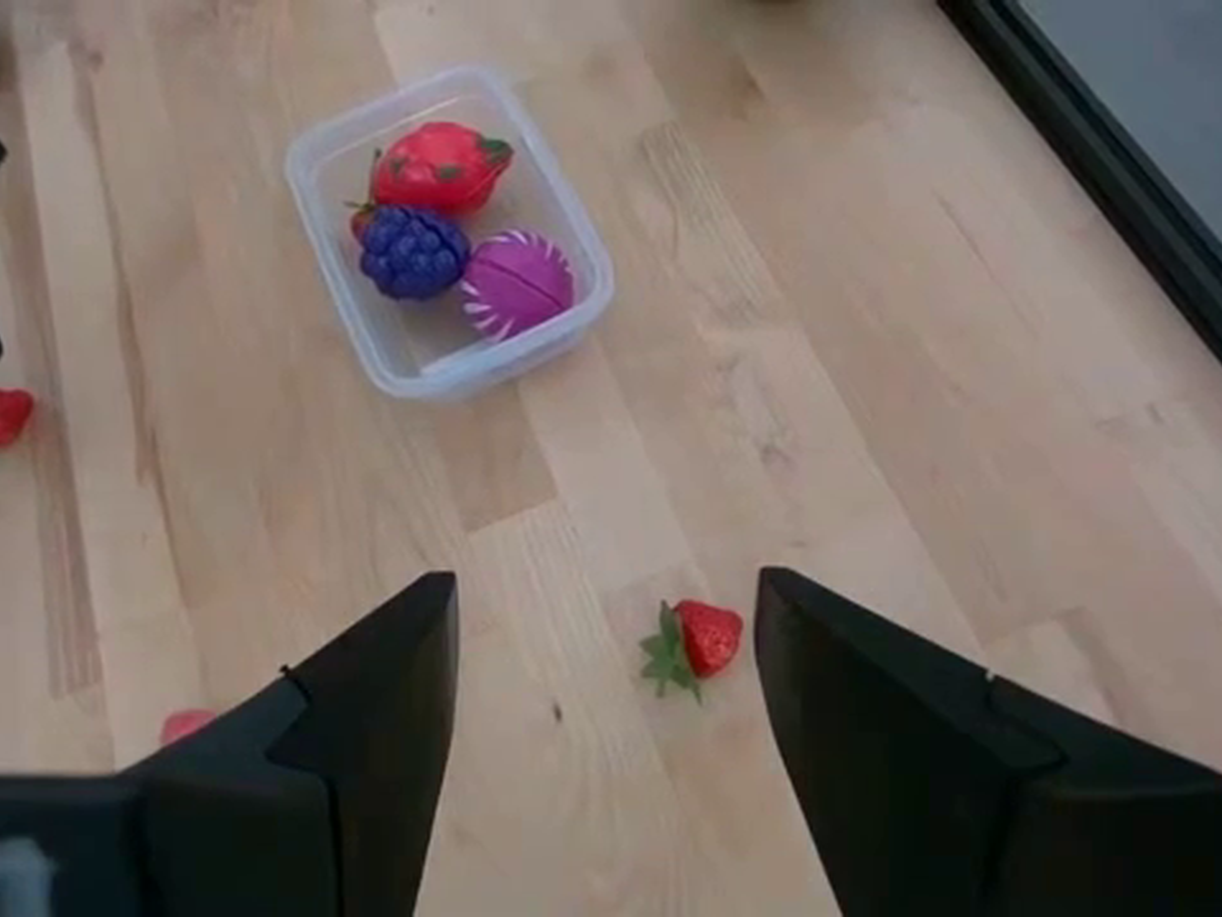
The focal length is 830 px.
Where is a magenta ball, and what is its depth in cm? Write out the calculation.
Location: (518, 271)
Endpoints: (463, 307), (563, 257)
Size in pixels = sqrt((563 - 463)**2 + (307 - 257)**2) = 112 px
Actual size ~ 5.3 cm
Distance from the camera = focal length * actual size / size in pixels = 830 * 5.3 / 112 = 39.3 cm
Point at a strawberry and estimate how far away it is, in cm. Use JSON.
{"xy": [693, 645], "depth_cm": 33.4}
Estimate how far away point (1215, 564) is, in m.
0.336
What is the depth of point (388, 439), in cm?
41.3
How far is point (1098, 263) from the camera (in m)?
0.391
